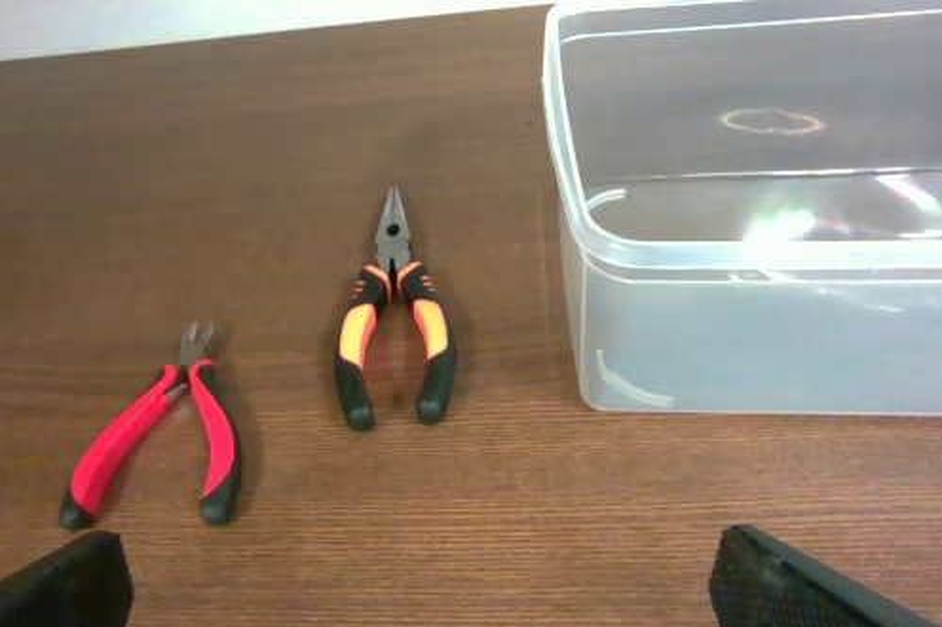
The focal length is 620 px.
To move the container near (x=792, y=135) closer to the middle of the picture, which way would it have to go, left or right?
Answer:
left
Is more or less of the container near (x=792, y=135) found on the photo's left half than on its right half?
Answer:
less
